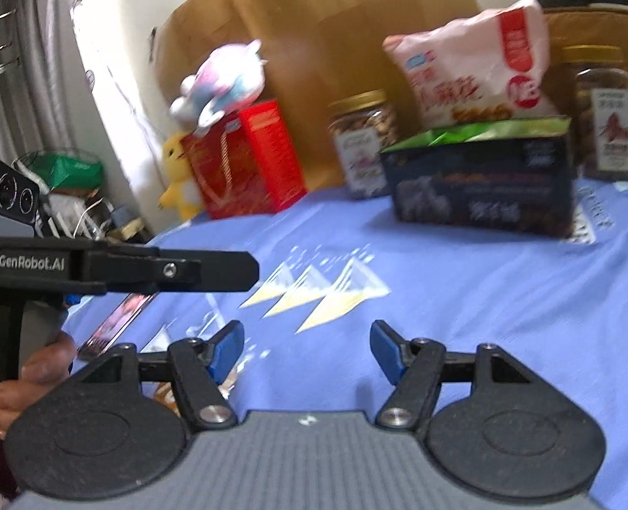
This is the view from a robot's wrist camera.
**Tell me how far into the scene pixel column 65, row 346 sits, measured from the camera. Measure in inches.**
Approximately 4.7in.

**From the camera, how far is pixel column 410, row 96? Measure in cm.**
Approximately 42.1cm.

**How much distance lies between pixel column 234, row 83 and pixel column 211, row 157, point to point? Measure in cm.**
Approximately 15.4cm.

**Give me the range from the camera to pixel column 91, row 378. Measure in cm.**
Approximately 6.1cm.

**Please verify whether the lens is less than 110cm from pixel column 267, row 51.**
Yes.

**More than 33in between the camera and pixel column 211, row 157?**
No.

